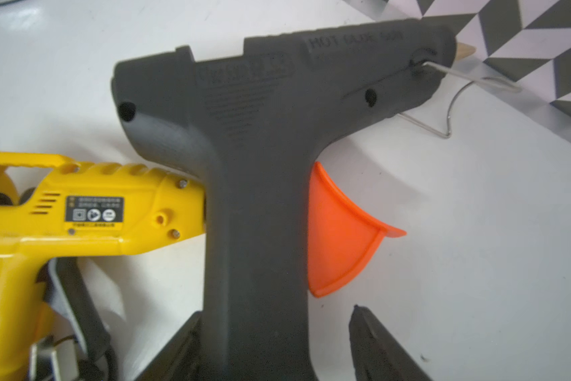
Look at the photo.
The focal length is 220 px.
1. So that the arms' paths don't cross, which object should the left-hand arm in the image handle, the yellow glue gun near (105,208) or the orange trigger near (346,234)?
the yellow glue gun
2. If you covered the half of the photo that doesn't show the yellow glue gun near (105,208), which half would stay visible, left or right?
left
